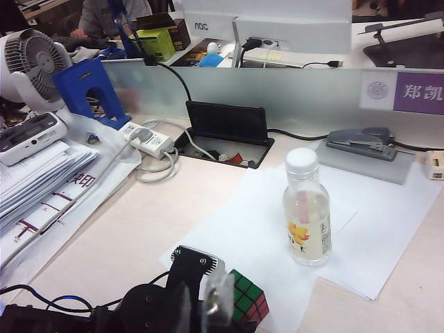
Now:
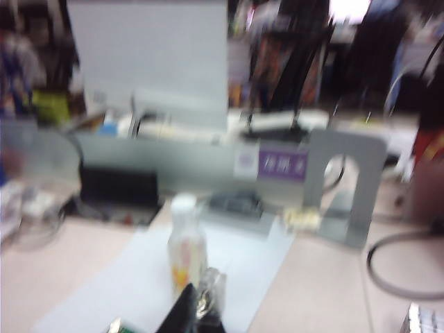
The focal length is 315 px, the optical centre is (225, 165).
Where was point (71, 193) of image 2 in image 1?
[183, 130]
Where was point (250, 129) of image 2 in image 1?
[381, 44]
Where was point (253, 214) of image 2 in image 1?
[384, 156]
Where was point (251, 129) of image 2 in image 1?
[382, 43]
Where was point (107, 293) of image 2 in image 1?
[222, 235]
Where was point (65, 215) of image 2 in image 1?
[179, 152]
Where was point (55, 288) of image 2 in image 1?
[175, 226]
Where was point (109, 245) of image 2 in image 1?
[221, 186]
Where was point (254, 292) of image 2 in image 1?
[387, 252]
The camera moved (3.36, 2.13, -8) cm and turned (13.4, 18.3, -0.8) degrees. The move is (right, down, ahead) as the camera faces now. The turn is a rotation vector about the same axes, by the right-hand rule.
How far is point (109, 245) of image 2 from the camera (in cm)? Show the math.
Match in image 1: (221, 186)
Lens distortion: small
With the camera's turn undone = (221, 186) rotated by (-13.4, -18.3, 0.8) degrees = (112, 266)
Shift in y = 266 − 245 = 21 px
Pixels from centre = 266 − 165 = 101 px
Depth = (focal length × move down − pixels from centre × move ahead) / shift = (315 × 2.13 − 101 × (-8)) / 21 = (670.95 − (-808)) / 21 = 1478.95 / 21 = 70.4 cm
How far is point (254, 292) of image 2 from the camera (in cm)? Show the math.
Match in image 1: (387, 252)
Lens distortion: small
With the camera's turn undone = (387, 252) rotated by (-13.4, -18.3, 0.8) degrees = (281, 326)
Shift in y = 326 − 292 = 34 px
Pixels from centre = 326 − 165 = 161 px
Depth = (focal length × move down − pixels from centre × move ahead) / shift = (315 × 2.13 − 161 × (-8)) / 34 = (670.95 − (-1288)) / 34 = 1958.95 / 34 = 57.6 cm
